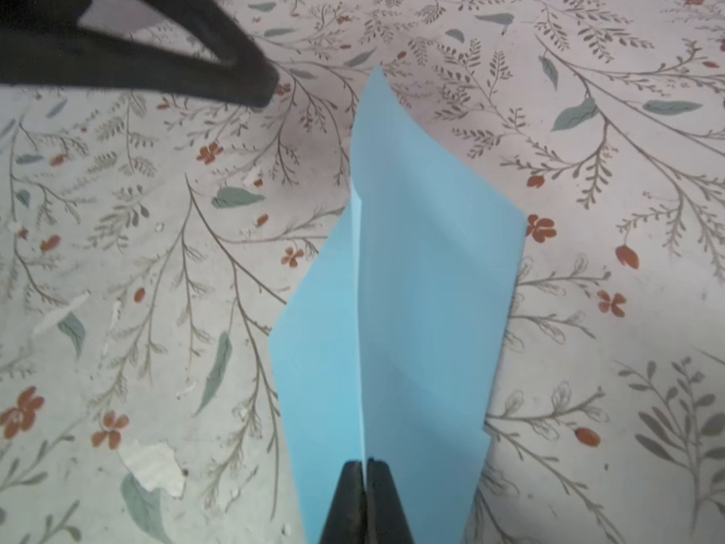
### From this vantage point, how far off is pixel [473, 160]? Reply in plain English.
Estimated at 21 cm.

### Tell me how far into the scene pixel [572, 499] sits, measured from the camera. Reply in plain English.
Depth: 12 cm.

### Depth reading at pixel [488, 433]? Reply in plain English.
13 cm from the camera.

